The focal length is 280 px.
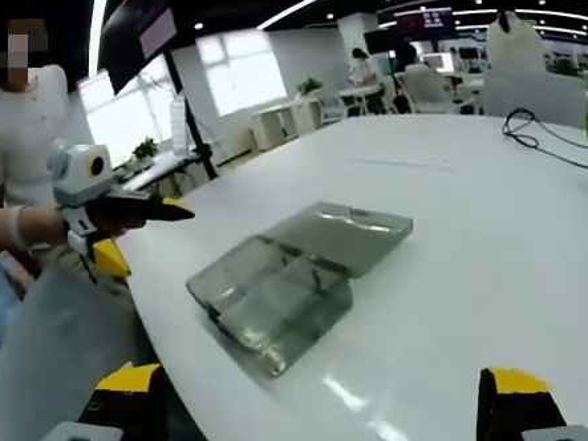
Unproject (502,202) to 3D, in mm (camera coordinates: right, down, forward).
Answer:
(312, -36, 341)

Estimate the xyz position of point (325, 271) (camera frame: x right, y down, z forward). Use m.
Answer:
(0.032, 0.052, 0.281)

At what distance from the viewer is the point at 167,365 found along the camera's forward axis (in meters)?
0.26

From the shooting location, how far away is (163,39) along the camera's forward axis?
0.74m

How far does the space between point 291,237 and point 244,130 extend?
512.0 cm

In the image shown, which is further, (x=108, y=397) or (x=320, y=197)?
(x=320, y=197)

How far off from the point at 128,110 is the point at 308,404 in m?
5.15

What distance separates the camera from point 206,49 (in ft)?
14.46

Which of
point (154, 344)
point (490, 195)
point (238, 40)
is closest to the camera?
point (154, 344)

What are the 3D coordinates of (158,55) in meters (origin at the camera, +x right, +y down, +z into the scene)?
(-0.502, -0.607, 0.809)

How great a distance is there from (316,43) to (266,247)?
257.90 inches

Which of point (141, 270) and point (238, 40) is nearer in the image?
point (141, 270)

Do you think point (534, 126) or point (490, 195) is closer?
point (490, 195)

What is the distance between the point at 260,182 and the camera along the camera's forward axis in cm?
74.8

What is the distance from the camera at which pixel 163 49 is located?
77.9 centimetres

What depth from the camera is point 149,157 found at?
309.3 centimetres

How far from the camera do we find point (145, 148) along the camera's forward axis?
10.102ft

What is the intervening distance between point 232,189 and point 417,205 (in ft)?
1.71

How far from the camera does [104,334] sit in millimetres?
280

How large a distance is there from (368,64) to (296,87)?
80.45 inches

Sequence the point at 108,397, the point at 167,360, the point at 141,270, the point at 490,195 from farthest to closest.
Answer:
1. the point at 141,270
2. the point at 490,195
3. the point at 167,360
4. the point at 108,397

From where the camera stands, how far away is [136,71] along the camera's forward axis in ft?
2.93

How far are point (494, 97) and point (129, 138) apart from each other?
4.89 m
